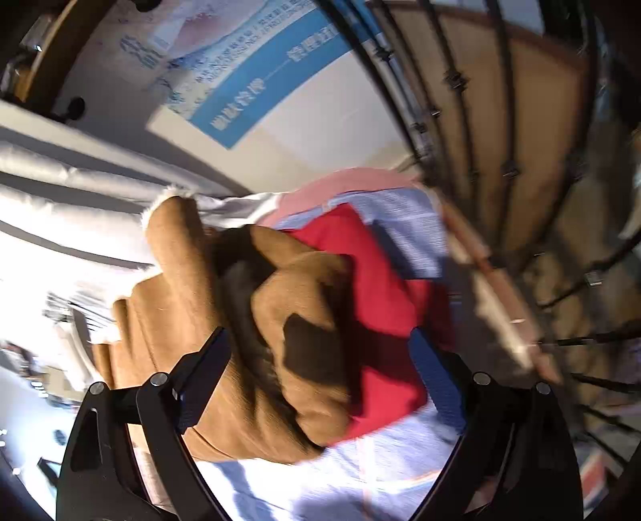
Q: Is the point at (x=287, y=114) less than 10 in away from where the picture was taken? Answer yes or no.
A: no
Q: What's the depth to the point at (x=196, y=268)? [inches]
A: 6.4
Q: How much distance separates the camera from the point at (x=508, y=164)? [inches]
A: 12.3
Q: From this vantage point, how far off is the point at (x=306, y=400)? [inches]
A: 5.6
